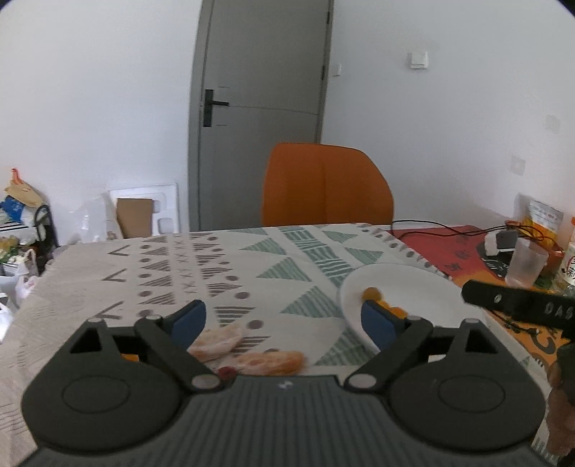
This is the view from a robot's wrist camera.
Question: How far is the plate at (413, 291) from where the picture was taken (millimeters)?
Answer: 353 millimeters

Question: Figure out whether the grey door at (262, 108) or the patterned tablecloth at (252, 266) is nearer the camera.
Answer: the patterned tablecloth

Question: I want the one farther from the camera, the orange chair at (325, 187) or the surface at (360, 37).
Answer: the surface at (360, 37)

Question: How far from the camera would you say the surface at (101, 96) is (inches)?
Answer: 44.0 inches

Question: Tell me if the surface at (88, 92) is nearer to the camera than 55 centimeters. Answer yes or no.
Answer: no

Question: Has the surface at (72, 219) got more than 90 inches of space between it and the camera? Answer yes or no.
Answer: no

